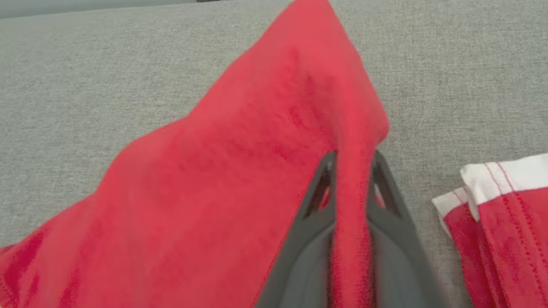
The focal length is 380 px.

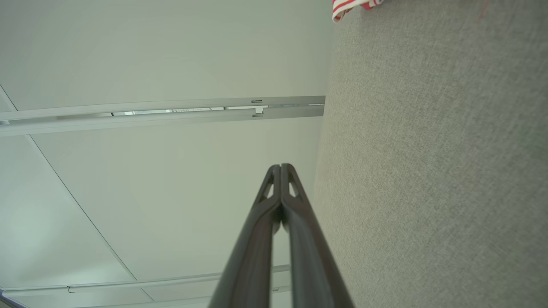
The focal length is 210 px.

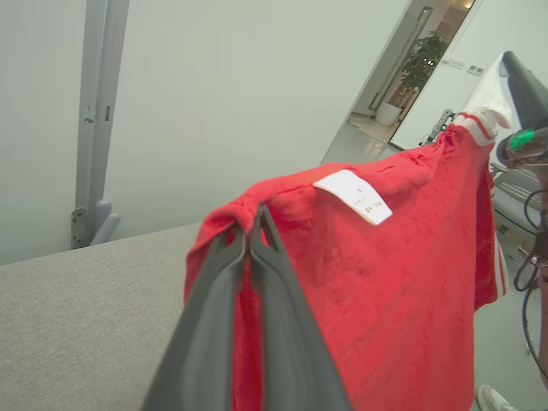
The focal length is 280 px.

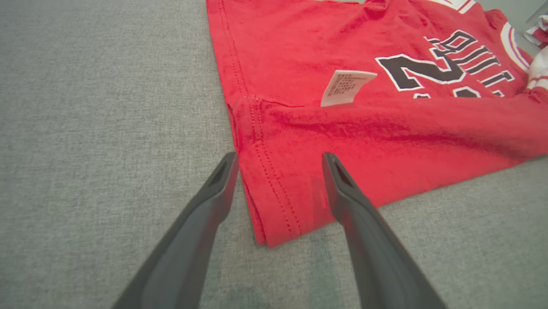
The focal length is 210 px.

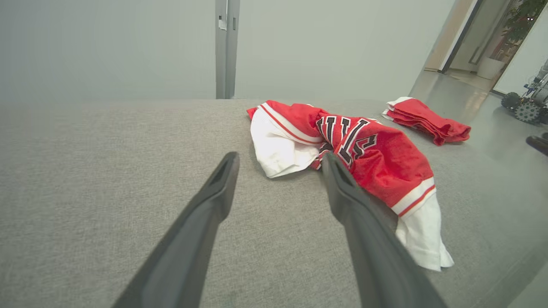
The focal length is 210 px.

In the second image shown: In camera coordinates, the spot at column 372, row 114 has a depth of 9 in.
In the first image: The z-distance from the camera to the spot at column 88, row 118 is 10 in.
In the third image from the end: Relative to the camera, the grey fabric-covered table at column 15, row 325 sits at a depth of 11 in.
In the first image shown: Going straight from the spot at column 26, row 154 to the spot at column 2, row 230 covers 2 in.
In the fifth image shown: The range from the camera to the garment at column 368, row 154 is 10 in.
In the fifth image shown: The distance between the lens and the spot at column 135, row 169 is 9 in.
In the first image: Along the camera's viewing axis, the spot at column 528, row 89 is 7 in out.
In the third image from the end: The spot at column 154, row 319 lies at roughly 14 in from the camera.
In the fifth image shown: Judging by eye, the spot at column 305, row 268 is 7 in from the camera.
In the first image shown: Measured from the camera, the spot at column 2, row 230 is 9 in away.
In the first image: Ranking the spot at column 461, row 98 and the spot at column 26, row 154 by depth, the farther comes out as the spot at column 26, row 154.
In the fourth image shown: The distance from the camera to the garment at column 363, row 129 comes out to 6 in.
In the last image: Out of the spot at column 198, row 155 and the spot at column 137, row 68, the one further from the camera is the spot at column 137, row 68.
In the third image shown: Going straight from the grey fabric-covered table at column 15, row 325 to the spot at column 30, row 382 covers 3 in.
